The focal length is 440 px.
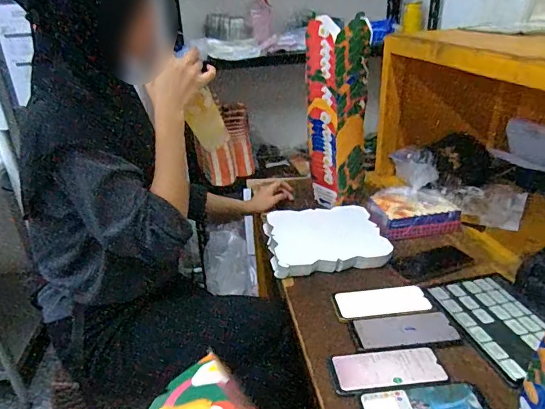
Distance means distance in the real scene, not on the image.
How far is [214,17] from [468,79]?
1.011m

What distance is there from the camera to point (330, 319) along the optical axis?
2.485 feet

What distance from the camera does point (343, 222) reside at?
104.4 centimetres

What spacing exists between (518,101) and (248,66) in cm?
98.8

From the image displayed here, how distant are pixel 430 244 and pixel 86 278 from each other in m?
0.715

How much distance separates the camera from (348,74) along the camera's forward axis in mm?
982

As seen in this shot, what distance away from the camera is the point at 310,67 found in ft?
3.332

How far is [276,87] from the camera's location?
1.918m

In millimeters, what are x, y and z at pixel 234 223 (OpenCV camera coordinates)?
(-155, 80, 1771)

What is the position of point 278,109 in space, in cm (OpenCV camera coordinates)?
(2.4, -41.1, 196.6)

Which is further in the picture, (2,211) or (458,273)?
(2,211)

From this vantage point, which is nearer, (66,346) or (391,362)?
(391,362)

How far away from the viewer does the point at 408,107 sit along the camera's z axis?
4.128ft

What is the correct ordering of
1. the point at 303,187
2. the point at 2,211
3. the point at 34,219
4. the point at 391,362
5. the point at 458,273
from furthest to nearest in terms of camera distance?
1. the point at 2,211
2. the point at 303,187
3. the point at 458,273
4. the point at 34,219
5. the point at 391,362

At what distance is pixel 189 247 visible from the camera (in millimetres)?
1995

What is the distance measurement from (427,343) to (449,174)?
601 mm

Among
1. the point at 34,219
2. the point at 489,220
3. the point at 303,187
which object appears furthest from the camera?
the point at 303,187

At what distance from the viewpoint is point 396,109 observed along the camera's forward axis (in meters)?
1.255

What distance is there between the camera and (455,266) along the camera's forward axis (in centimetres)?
89.9

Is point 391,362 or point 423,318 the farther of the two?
point 423,318

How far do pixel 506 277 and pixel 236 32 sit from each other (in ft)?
4.171

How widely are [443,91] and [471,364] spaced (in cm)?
83.6

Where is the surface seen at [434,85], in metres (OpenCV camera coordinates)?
(0.441, -0.322, 1.249)
